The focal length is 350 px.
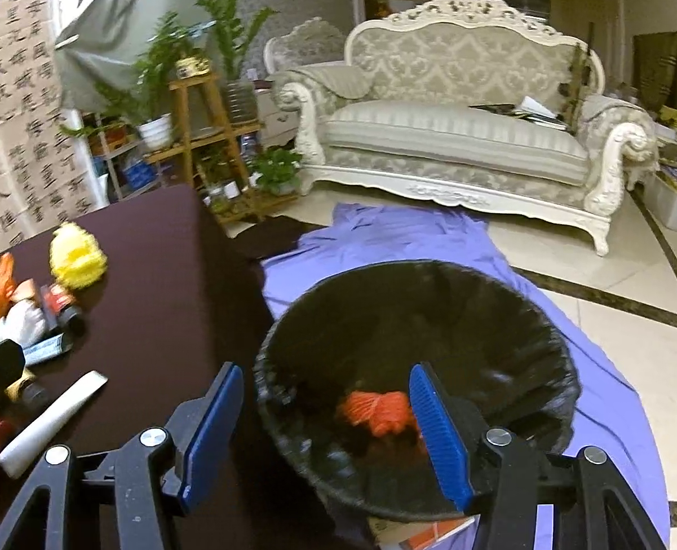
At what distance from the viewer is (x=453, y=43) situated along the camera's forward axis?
162.5 cm

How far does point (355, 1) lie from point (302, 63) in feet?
6.605

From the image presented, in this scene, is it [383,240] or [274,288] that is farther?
[383,240]

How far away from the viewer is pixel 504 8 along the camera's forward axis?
4.813 feet

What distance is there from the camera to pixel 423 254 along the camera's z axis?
1.335m

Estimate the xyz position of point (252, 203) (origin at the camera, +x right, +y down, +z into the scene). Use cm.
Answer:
(-41.4, -34.9, 163.4)

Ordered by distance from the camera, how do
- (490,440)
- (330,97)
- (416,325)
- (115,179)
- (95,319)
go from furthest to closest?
(330,97) → (115,179) → (416,325) → (95,319) → (490,440)

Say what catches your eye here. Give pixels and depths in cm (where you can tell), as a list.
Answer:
- black liner [439,272]: 36.4 cm
- purple cloth [383,235]: 147.6 cm
- ornate sofa [456,133]: 133.5 cm
- wooden plant stand [203,133]: 134.3 cm
- flat box [417,534]

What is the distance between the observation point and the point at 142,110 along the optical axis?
47.82 inches

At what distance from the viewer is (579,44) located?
124.8cm

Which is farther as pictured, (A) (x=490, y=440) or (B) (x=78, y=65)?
(B) (x=78, y=65)

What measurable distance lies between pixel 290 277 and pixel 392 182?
0.711 metres

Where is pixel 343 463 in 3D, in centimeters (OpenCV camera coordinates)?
(0.4, 13.3, 22.0)

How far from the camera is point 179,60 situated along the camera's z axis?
115.8 cm

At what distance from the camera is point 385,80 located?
1.895 metres

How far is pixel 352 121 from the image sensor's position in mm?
1533

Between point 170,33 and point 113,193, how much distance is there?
0.757m

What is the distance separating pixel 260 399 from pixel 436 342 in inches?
8.99
